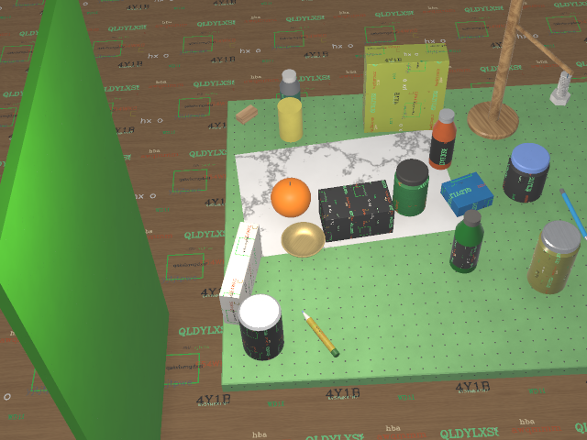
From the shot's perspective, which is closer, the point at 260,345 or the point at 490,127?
the point at 260,345

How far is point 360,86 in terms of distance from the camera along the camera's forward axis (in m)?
3.215

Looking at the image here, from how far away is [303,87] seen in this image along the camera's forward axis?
3224 mm

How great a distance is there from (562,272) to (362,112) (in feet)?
1.922

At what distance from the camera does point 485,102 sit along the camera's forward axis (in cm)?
183.5

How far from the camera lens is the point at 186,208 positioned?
2862 mm

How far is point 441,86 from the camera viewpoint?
1.708 metres

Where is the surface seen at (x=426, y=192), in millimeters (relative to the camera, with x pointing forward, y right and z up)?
(1614, 258, 54)

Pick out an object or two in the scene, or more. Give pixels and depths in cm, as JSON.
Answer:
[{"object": "jar", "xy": [410, 187], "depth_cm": 158.7}, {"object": "bottle", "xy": [467, 243], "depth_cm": 149.5}]

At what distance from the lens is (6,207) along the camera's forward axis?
1.211 metres

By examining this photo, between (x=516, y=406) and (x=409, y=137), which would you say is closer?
(x=409, y=137)

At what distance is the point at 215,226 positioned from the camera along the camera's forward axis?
280.7cm

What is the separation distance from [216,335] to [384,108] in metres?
1.072

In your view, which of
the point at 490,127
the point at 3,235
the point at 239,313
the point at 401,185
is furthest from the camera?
the point at 490,127

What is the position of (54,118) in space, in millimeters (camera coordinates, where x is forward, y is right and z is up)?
(1468, -423, 179)

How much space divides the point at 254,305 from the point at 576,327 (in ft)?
1.900

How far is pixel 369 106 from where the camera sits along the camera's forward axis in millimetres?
1748

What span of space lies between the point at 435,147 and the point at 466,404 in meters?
0.976
